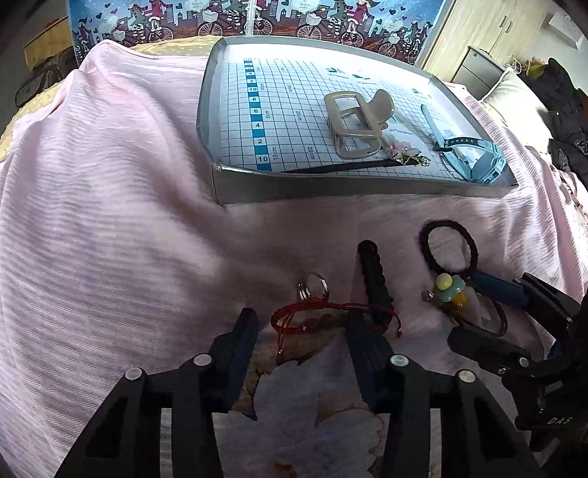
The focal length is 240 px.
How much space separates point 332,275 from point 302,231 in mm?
32

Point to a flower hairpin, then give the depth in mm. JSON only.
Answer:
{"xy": [400, 153], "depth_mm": 180}

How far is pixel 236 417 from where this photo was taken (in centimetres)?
8.0

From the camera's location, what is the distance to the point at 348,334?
0.098 m

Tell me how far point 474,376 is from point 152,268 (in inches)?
5.80

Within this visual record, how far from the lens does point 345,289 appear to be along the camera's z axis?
0.436ft

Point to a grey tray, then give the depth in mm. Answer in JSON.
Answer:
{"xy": [336, 184], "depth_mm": 145}

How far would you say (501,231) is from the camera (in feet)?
0.597

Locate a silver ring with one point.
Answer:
(313, 289)

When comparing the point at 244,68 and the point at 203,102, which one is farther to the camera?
the point at 244,68

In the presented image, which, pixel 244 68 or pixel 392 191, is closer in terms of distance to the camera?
pixel 392 191

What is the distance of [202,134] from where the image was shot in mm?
130

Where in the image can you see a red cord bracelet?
(318, 313)

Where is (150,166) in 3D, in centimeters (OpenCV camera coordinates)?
(-9.3, -4.8, 13.1)

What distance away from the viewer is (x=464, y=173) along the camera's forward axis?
0.212m

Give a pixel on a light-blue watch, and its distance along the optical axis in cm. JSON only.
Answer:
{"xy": [469, 153], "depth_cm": 24.5}

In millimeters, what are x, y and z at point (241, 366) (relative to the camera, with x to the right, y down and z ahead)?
(-20, 48, 79)

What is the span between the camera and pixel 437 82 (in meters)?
0.288

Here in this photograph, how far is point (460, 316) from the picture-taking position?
0.119 m

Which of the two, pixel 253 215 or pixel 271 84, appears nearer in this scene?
pixel 253 215

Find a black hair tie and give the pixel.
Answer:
[449,247]

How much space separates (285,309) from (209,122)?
0.139 m

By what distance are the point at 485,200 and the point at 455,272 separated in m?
0.131
